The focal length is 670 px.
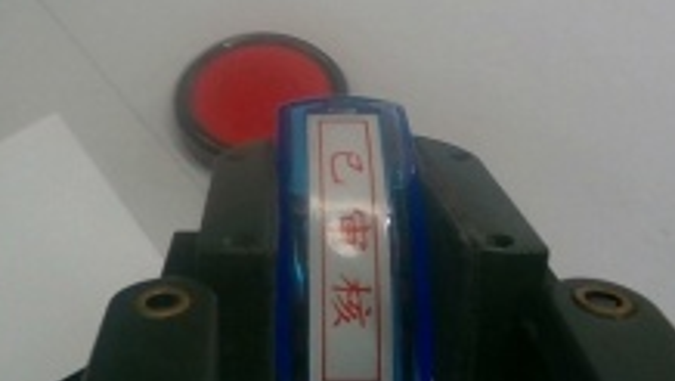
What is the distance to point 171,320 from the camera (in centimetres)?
6.7

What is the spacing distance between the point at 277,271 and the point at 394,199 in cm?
1.7

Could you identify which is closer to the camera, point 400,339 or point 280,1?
point 400,339

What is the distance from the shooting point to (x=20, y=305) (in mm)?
222

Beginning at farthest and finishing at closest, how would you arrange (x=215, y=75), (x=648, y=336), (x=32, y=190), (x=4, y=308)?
(x=215, y=75) → (x=32, y=190) → (x=4, y=308) → (x=648, y=336)

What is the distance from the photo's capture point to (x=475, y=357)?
0.258ft

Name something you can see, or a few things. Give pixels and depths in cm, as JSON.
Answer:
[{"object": "blue stamp", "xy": [354, 264], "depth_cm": 8.2}]

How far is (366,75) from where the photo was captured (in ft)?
0.940

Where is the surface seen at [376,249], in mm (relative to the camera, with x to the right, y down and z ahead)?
(5, 7, 83)

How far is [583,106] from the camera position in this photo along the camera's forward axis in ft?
0.923

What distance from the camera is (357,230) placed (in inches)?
3.28

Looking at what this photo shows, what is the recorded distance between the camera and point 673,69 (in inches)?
11.61

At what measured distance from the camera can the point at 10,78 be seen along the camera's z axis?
0.277 metres

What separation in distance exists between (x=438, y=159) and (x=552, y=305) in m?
0.029

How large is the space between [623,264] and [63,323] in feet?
0.631

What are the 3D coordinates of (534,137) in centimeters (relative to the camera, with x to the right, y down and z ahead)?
(7.7, -2.1, 27.2)

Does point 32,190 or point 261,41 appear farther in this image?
point 261,41

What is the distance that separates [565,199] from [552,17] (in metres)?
0.100
